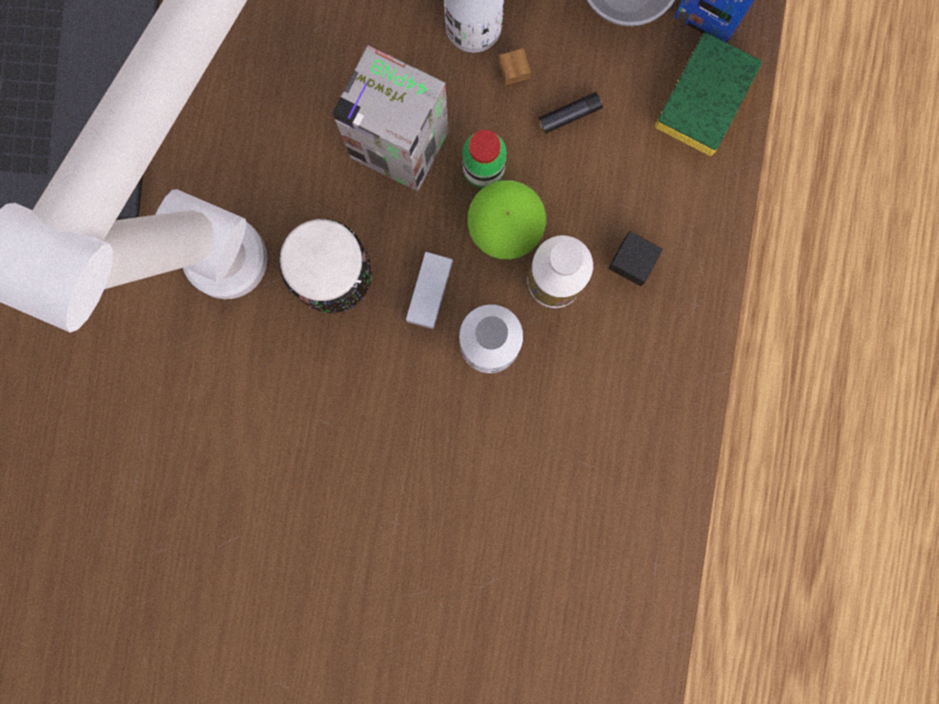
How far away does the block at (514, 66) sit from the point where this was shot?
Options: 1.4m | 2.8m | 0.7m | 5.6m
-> 1.4m
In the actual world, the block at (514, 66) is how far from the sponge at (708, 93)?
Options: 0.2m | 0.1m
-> 0.2m
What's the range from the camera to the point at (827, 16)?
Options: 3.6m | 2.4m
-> 2.4m
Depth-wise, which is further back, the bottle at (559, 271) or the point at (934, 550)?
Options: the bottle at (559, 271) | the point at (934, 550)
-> the point at (934, 550)
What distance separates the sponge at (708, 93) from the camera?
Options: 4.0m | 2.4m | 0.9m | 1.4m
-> 1.4m
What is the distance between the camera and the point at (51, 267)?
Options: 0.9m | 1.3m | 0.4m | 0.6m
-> 0.9m
